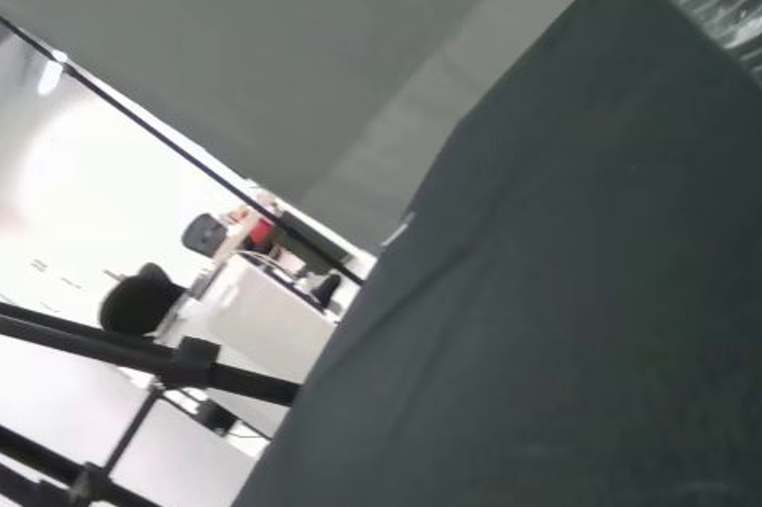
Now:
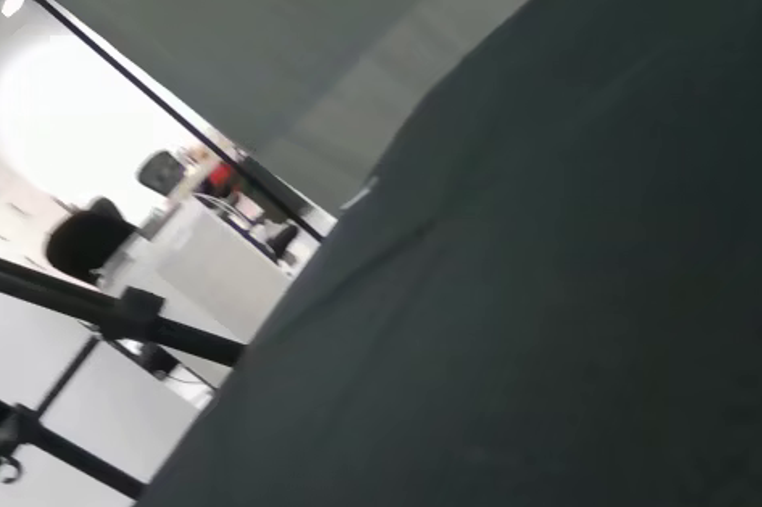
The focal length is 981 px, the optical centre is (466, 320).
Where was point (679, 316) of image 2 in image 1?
[708, 300]
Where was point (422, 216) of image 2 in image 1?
[460, 242]
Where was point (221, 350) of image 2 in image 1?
[278, 391]
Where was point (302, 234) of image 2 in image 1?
[344, 281]
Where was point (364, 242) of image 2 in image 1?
[406, 273]
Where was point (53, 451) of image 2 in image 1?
[124, 505]
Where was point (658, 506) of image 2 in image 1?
[701, 475]
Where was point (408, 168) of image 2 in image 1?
[442, 199]
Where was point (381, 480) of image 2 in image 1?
[440, 489]
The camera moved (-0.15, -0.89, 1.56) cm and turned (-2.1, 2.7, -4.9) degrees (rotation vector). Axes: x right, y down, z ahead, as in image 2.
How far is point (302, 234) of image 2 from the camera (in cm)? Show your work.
Match in image 1: (344, 281)
Lens distortion: small
Without the rotation = (344, 281) rotated by (2.1, -2.7, 4.9) degrees = (302, 232)
Shift in y = 232 - 234 = -2 px, too small to triangulate
Depth ≈ 367.0 cm
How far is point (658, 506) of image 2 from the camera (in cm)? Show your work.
Match in image 1: (701, 475)
Lens distortion: small
Without the rotation = (701, 475) rotated by (2.1, -2.7, 4.9) degrees = (639, 454)
Shift in y = 454 - 506 = -52 px
Pixels from centre = 454 - 320 = 134 px
Depth = (focal length × move down - pixels from centre × move ahead) / shift = (981 × (-0.89) - 134 × 1.56) / (-52) = (-873.09 - 209.04) / (-52) = -1082.13 / (-52) = 20.8 cm
